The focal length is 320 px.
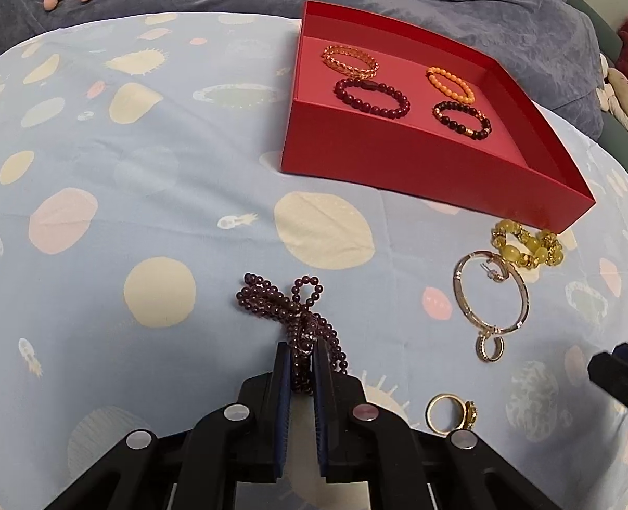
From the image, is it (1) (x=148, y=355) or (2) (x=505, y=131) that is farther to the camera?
(2) (x=505, y=131)

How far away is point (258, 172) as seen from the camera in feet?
0.582

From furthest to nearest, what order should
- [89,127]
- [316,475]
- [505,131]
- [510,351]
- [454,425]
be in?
[505,131], [89,127], [510,351], [454,425], [316,475]

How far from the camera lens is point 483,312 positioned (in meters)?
0.163

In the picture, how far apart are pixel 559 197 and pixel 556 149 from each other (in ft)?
0.271

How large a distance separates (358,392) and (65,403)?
0.121m

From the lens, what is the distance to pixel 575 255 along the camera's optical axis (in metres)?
0.215

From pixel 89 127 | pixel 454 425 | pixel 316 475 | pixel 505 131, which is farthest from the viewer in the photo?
pixel 505 131

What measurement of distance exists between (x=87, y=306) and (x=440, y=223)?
0.201m

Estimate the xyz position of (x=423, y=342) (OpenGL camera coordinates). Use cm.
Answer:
(5.4, -4.2, -14.6)

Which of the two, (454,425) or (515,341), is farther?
(515,341)

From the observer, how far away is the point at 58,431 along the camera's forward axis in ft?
0.285

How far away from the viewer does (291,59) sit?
10.48 inches

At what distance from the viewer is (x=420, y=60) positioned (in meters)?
0.320

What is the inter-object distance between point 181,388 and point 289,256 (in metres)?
0.079

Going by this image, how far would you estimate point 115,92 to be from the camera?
0.634ft

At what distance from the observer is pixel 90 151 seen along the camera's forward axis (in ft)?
0.540

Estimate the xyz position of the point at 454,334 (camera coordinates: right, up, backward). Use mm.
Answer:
(73, -41, -152)

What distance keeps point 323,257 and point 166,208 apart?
0.280ft

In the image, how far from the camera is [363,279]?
0.157 meters

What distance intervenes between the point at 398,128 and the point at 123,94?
0.202 metres

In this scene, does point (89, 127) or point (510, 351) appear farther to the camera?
point (89, 127)

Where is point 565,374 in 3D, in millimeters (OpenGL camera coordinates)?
(168, -77, -153)
